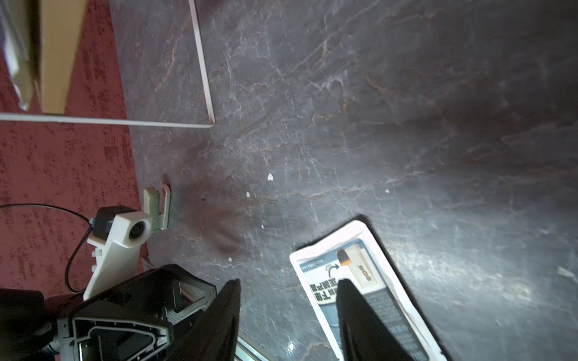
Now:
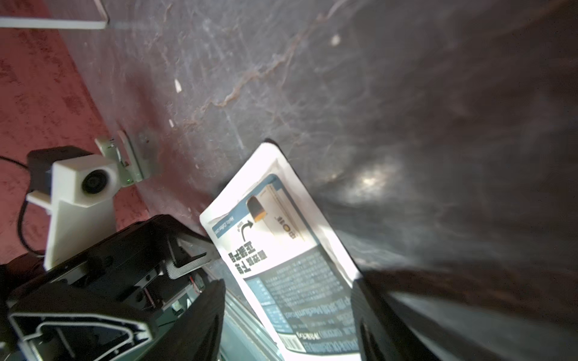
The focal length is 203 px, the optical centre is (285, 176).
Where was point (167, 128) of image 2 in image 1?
[240, 196]
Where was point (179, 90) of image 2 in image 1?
[270, 179]
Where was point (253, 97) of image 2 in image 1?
[335, 199]
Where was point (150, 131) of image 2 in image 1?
[214, 194]
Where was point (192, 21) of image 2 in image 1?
[301, 155]
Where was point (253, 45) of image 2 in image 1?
[342, 179]
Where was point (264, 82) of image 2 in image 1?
[345, 194]
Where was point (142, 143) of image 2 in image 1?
[193, 199]
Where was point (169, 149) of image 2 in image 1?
[232, 210]
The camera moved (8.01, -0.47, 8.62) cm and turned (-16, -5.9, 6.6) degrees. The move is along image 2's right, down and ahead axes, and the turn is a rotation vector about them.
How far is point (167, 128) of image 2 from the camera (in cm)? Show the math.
Match in image 1: (240, 196)
Lens distortion: small
With the camera's turn undone = (240, 196) rotated by (16, 5.9, -6.6) degrees = (261, 143)
Disparity in x = 261 - 167 = 94 px
Pixels from centre = 261 - 285 = -24 px
Depth = (focal length · move right - pixels from centre · move ahead) / disparity = (203 · 8.01 - (-24) · 8.62) / 94 = (1626.03 - (-206.88)) / 94 = 1832.91 / 94 = 19.5 cm
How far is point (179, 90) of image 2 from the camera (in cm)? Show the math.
Match in image 1: (270, 179)
Lens distortion: small
With the camera's turn undone = (270, 179) rotated by (16, 5.9, -6.6) degrees = (288, 122)
Disparity in x = 288 - 179 = 109 px
Pixels from centre = 288 - 285 = 3 px
Depth = (focal length · move right - pixels from centre · move ahead) / disparity = (203 · 8.01 - 3 · 8.62) / 109 = (1626.03 - 25.86) / 109 = 1600.17 / 109 = 14.7 cm
